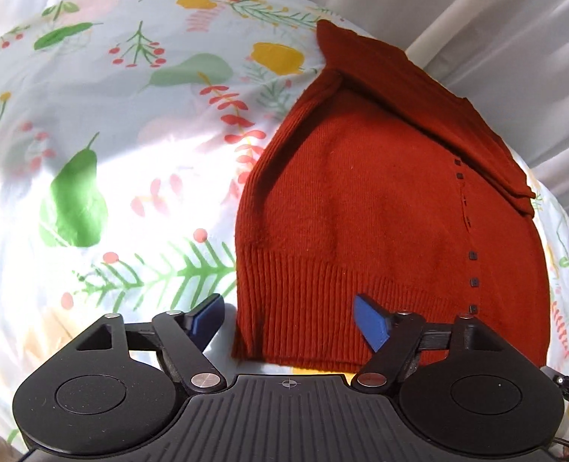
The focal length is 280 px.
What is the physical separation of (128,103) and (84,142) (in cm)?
5.3

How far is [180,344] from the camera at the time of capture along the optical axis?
0.078 metres

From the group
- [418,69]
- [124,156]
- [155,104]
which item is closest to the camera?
[124,156]

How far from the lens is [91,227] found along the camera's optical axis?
0.150 metres

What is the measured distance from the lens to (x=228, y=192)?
0.631ft

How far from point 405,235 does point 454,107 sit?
1.041 feet

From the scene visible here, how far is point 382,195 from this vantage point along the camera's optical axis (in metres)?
0.234

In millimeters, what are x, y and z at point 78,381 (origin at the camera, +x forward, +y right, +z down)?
(50, -53, 38)

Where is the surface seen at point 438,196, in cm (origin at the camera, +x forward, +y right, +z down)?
(26.5, 16.2, -3.6)

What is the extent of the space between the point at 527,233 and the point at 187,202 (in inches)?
18.98

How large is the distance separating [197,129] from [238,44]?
0.163m

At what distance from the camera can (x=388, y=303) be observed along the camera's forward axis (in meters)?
0.193

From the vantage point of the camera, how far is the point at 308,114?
0.243 meters

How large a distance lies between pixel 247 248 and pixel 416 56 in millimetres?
548

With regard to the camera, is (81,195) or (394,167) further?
(394,167)

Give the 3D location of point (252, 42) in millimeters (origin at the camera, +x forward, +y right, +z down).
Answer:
(292, -40, -233)

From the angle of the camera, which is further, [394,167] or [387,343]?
[394,167]

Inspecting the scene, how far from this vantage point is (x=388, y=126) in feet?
0.942

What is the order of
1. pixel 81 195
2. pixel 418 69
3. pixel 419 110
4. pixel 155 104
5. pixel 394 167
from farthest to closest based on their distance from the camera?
pixel 418 69 > pixel 419 110 > pixel 394 167 > pixel 155 104 > pixel 81 195

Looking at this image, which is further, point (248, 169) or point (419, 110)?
point (419, 110)

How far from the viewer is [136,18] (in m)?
0.257

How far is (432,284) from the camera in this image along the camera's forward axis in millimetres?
214

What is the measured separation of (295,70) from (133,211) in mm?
241
